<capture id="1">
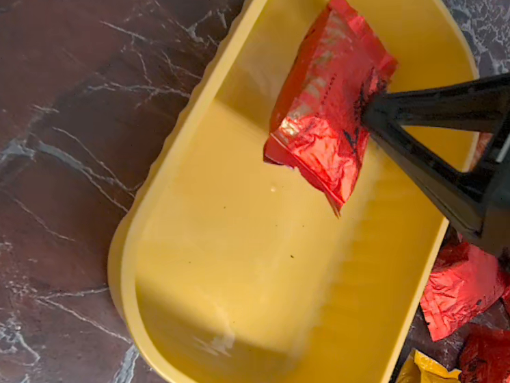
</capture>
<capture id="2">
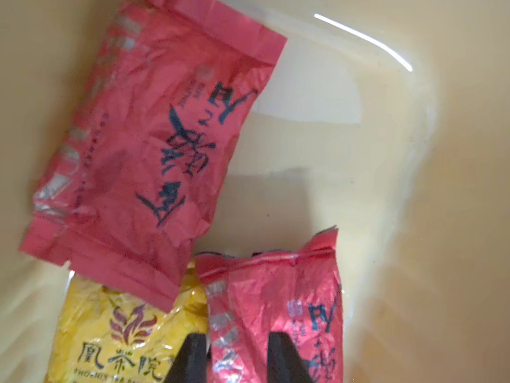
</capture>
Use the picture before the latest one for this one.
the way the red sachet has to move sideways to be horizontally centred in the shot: left.
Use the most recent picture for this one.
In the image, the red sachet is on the left.
